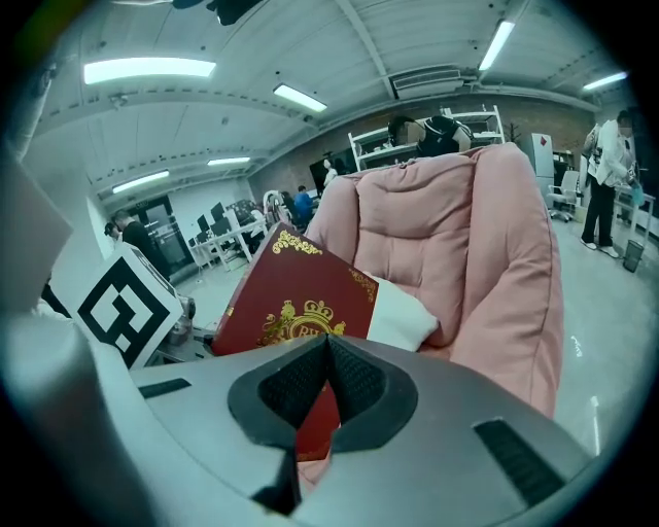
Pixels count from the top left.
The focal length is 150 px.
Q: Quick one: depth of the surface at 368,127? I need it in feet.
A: 9.1 ft
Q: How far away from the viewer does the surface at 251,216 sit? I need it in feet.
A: 7.5 ft
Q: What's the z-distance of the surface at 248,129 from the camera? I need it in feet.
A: 8.2 ft
